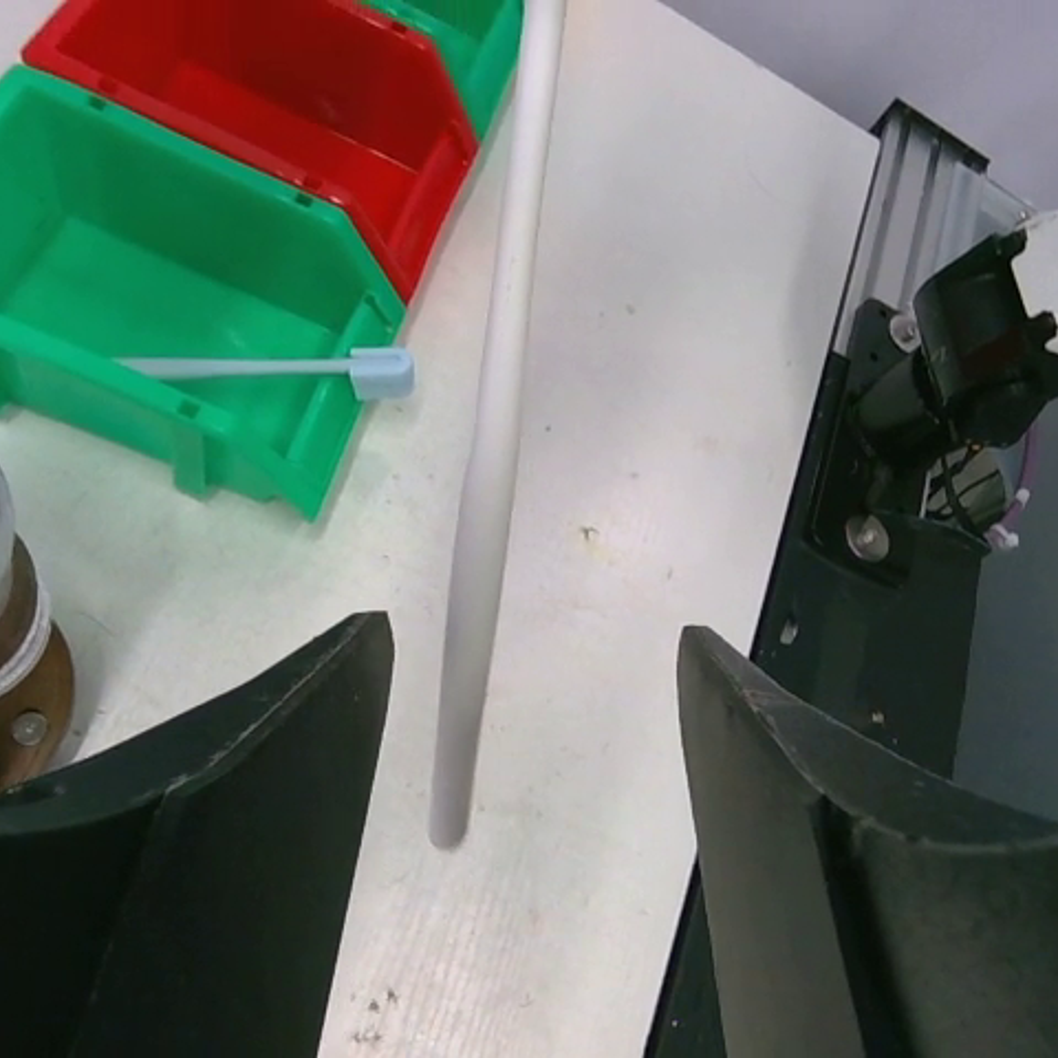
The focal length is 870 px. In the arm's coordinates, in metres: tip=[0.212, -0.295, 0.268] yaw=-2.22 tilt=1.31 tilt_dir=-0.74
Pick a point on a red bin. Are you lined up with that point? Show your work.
Red bin: pixel (322, 93)
Spot straight below the gripper: (351, 800)
Offset right in the image: about -0.061 m
Offset up in the image: about 0.354 m
Image right, in the arm's axes = (cos(yaw), sin(yaw)) = (cos(-2.22), sin(-2.22)) = (-0.605, -0.797)
Image up, in the arm's axes = (-sin(yaw), cos(yaw)) = (0.797, -0.605)
Move = offset right * image right + offset up * image up = -0.061 * (-0.605, -0.797) + 0.354 * (0.797, -0.605) = (0.319, -0.166) m
Target = tip + move = (0.212, -0.295) + (0.319, -0.166) = (0.531, -0.461) m
Length of the move = sqrt(0.319^2 + (-0.166)^2) = 0.360 m
Lined up (within 0.02 m)? 0.360 >= 0.02, so no
